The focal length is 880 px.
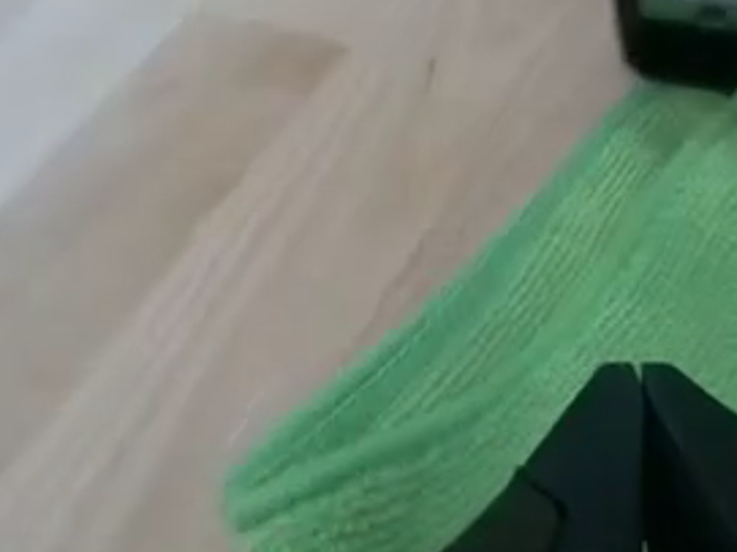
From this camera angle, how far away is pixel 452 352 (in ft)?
0.517

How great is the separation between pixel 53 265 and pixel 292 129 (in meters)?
0.059

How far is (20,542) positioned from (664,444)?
12.4cm

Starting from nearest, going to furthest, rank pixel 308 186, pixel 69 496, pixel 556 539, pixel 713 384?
pixel 556 539 → pixel 713 384 → pixel 69 496 → pixel 308 186

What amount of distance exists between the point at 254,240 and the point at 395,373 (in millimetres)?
55

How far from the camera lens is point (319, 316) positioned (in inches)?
7.14

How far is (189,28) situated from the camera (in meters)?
0.247

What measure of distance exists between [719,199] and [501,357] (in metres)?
0.050

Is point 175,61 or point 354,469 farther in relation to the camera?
point 175,61

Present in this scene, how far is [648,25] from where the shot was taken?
0.597ft

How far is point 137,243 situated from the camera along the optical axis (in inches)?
7.99

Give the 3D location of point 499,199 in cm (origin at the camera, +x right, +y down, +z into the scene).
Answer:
(2.9, -1.7, 19.0)

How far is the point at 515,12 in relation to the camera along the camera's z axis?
228mm

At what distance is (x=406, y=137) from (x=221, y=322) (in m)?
0.060

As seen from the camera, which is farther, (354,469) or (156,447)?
(156,447)

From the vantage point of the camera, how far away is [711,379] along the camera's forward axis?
5.62 inches

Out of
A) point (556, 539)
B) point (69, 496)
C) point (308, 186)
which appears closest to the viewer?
point (556, 539)

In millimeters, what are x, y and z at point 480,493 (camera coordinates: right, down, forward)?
(18, 35, 143)

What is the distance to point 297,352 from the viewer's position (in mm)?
177

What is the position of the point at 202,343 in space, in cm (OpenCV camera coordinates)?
(-3.1, 1.3, 18.3)

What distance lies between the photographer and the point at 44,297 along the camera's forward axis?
199 millimetres

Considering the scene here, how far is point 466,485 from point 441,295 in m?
0.037

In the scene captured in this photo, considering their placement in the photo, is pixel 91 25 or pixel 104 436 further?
pixel 91 25
